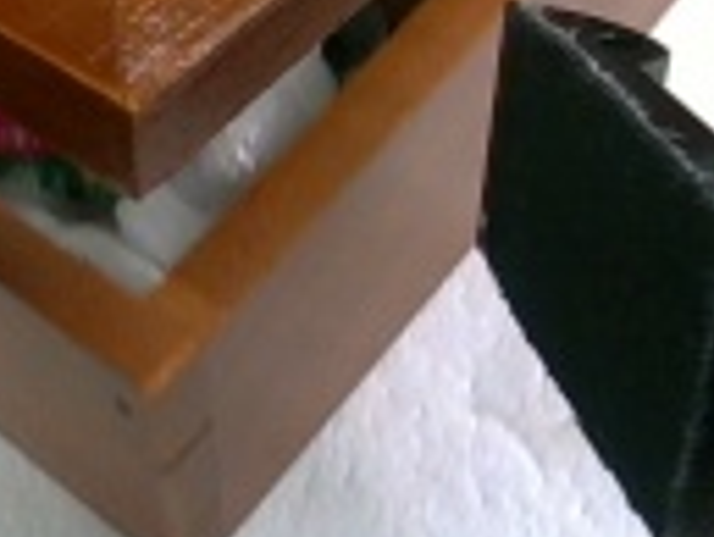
> How far apart are point <467, 174> and point <19, 495> in real space, point to point?
65mm
> Give the depth of point <467, 174> relative to the camera.
141mm
> Which lies at the greater depth: point <91, 69> or point <24, 534>?
point <24, 534>
> Depth estimate for point <163, 279>, please.
101mm
> What depth does the camera see point <578, 213> at?
97mm
